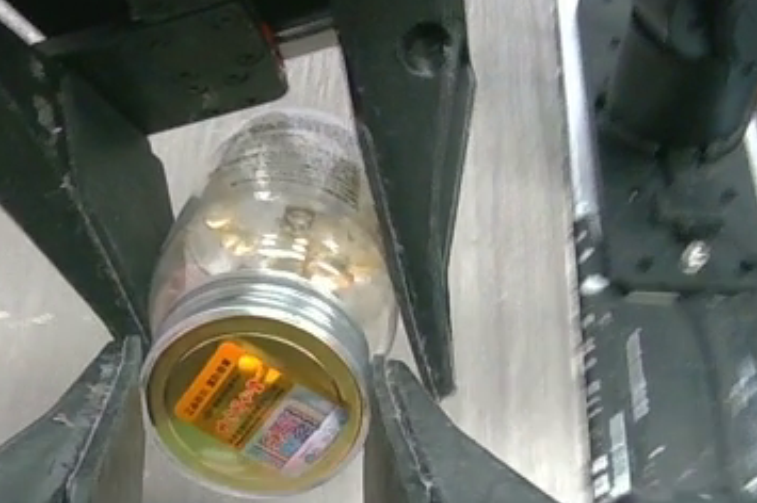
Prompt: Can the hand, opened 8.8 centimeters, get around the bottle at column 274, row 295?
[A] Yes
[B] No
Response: A

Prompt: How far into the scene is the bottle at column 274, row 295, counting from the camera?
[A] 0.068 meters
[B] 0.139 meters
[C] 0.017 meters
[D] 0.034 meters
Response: B

